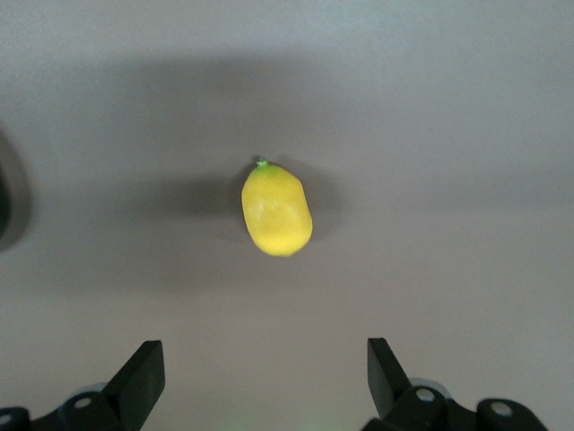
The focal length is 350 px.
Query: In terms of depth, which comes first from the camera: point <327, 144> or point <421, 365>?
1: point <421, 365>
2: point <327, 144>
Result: 2
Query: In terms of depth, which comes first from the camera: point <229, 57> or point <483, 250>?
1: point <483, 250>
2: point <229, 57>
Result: 2
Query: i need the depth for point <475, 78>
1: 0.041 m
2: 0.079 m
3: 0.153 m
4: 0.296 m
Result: 4
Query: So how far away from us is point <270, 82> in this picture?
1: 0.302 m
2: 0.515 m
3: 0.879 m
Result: 1
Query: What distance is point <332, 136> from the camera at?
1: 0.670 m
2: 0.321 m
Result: 2
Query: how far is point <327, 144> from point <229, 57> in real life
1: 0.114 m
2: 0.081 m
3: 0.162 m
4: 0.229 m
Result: 1
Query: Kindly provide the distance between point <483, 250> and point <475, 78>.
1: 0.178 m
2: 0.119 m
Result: 1
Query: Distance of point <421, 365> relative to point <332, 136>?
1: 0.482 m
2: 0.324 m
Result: 2
